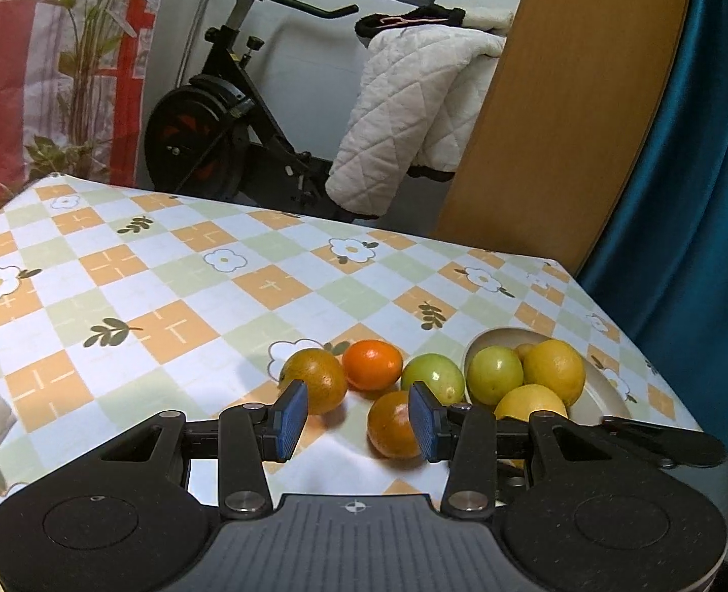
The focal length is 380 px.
depth of the spot at pixel column 432, row 194
Roughly is fine.
Answer: approximately 44 inches
The spot at pixel column 561, row 22 and the spot at pixel column 162, row 90: which of them is farther from the lens?
Answer: the spot at pixel column 162, row 90
Along the viewing direction, how far away is the spot at pixel column 547, row 431? Roughly is fine.
Answer: approximately 3 inches
the depth at the spot at pixel column 481, row 396? Roughly is fine.
Answer: approximately 11 inches
